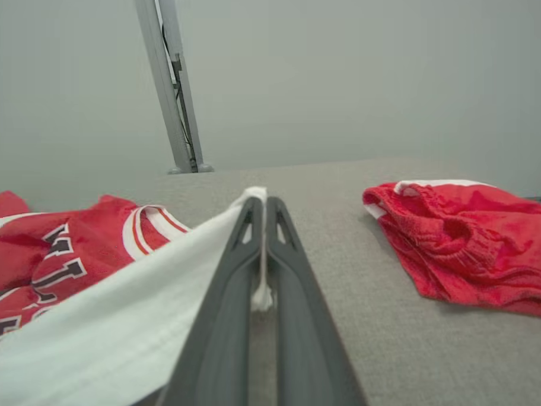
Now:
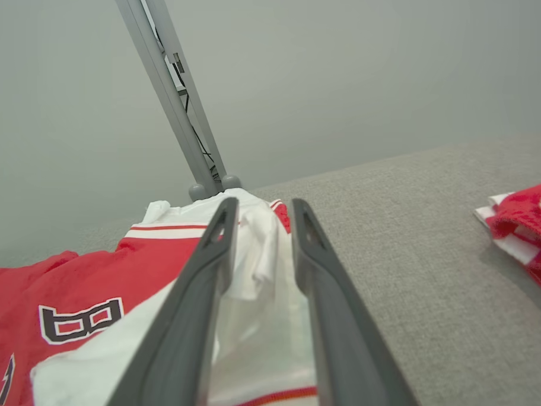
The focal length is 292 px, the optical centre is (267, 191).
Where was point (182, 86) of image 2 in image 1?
[176, 81]
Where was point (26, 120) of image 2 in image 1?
[32, 85]
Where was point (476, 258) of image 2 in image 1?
[355, 219]
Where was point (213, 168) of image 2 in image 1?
[192, 155]
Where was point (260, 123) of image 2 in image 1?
[239, 124]
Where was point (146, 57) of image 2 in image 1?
[151, 52]
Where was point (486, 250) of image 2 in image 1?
[363, 216]
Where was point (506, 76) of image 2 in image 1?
[440, 119]
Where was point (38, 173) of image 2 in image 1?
[32, 134]
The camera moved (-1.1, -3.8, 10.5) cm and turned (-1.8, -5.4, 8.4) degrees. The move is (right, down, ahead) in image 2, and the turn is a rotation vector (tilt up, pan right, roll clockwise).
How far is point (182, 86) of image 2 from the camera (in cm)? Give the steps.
Same point in image 1: (176, 81)
Lens distortion: small
With the camera's turn undone = (176, 81) rotated by (1.8, 5.4, -8.4) degrees = (189, 86)
Shift in x = 189 - 182 = 7 px, too small to triangulate
Estimated depth ≈ 55.8 cm
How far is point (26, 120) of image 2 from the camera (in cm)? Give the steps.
Same point in image 1: (32, 85)
Lens distortion: too large to triangulate
Estimated depth ≈ 56.0 cm
